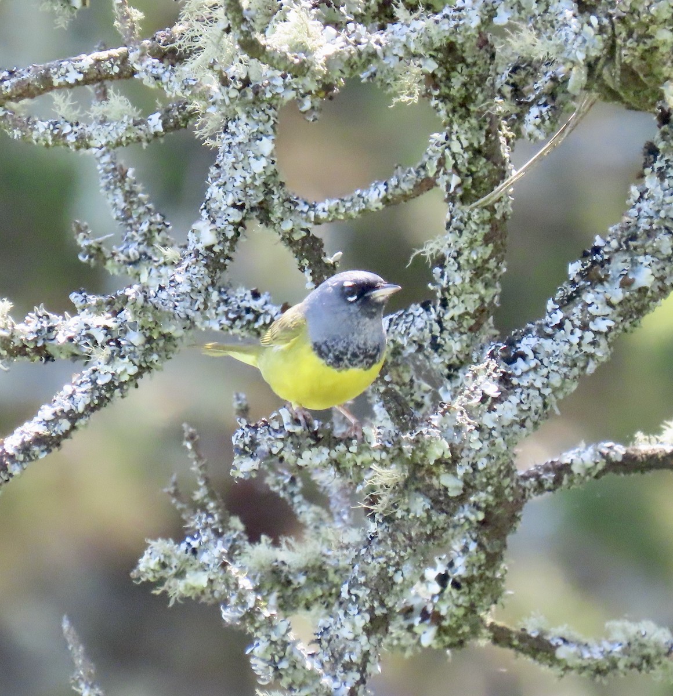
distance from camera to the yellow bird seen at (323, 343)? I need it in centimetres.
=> ~58.6 cm
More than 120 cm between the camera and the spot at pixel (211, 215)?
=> No
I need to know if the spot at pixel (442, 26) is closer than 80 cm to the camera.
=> Yes
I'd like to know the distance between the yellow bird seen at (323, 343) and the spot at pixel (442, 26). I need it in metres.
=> ~0.173 m
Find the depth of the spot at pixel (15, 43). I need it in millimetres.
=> ~843 mm
